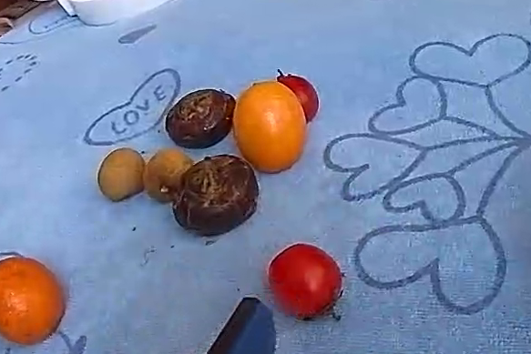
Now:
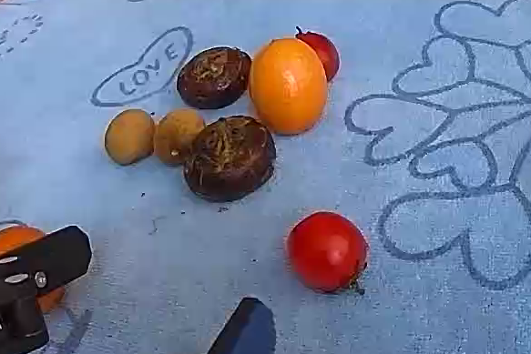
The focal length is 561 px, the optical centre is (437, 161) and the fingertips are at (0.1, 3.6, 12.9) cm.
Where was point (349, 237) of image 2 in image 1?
[325, 268]
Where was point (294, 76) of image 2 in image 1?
[275, 117]
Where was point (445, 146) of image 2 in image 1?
[417, 181]
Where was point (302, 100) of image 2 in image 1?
[283, 140]
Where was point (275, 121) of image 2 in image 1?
[257, 160]
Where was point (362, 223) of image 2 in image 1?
[338, 254]
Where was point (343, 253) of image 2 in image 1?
[320, 282]
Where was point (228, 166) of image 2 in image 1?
[214, 202]
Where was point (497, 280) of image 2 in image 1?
[464, 305]
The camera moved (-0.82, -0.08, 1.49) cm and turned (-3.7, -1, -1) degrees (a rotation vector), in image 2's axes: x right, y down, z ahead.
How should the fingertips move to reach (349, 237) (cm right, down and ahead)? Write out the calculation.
Same point in image 1: (325, 268)
Lens distortion: too large to triangulate
Estimated depth ≈ 18.8 cm
Right of the camera = (x - centre x) · depth / focal length = (349 - 437) · 18.8 / 561 = -2.9 cm
Down from the camera = (y - centre y) · depth / focal length = (237 - 161) · 18.8 / 561 = 2.5 cm
Offset = (right, down, depth) - fingertips = (-2.9, 2.5, 18.8) - (0.1, 3.6, 12.9) = (-3.0, -1.1, 5.9) cm
Is that point where the fingertips would close? no
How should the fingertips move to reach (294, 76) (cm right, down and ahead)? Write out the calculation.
Same point in image 1: (275, 117)
Lens distortion: small
Corrected for the turn = (275, 117) rotated by (3.7, 1, 1) degrees = (286, 78)
Parallax in x = 286 - 294 = -8 px, too small to triangulate
Estimated depth ≈ 24.4 cm
Right of the camera ≈ -6.4 cm
Down from the camera ≈ -3.8 cm
Offset = (right, down, depth) - fingertips = (-6.4, -3.8, 24.4) - (0.1, 3.6, 12.9) = (-6.5, -7.4, 11.5) cm
Is that point where the fingertips would close? no
